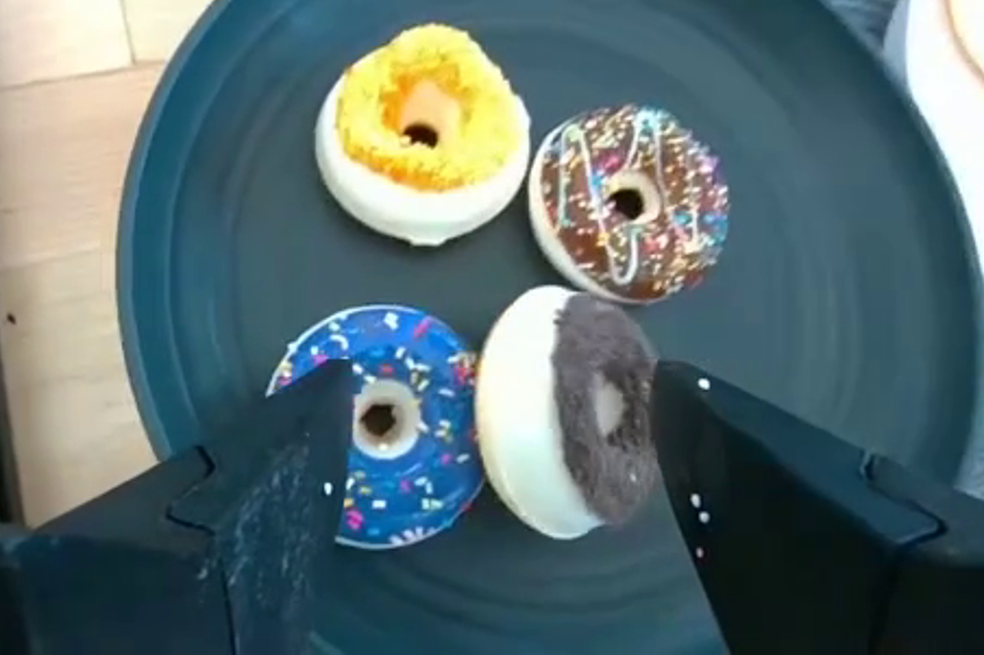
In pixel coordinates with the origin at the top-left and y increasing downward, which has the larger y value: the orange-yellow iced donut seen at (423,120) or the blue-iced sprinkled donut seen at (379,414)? the blue-iced sprinkled donut
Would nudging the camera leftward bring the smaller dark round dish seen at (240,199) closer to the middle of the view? yes
